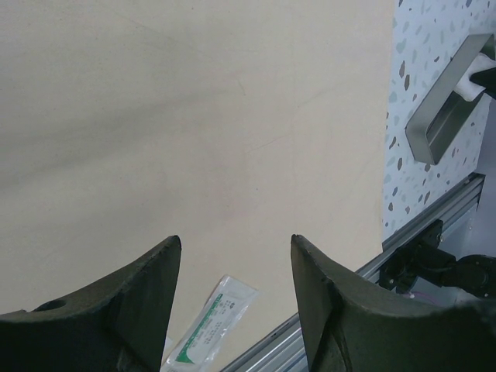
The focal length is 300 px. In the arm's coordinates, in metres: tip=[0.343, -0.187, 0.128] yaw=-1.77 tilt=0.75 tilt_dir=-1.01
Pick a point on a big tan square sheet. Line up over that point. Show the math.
Big tan square sheet: at (194, 116)
Spot straight below the gripper: (160, 178)
Error right in the image ≈ 0.032 m
Error up in the image ≈ 0.044 m
Image right, in the arm's axes = (cos(yaw), sin(yaw)) = (cos(-1.77), sin(-1.77)) = (-0.198, -0.980)
Image up, in the arm's axes = (-sin(yaw), cos(yaw)) = (0.980, -0.198)
Move = error right × image right + error up × image up = 0.032 × (-0.198, -0.980) + 0.044 × (0.980, -0.198) = (0.037, -0.040) m
New position = tip + move = (0.343, -0.187) + (0.037, -0.040) = (0.380, -0.227) m
Distance to move = √(0.037² + (-0.040)²) = 0.054 m
Already lined up (within 0.02 m)? 0.054 ≥ 0.02, so no
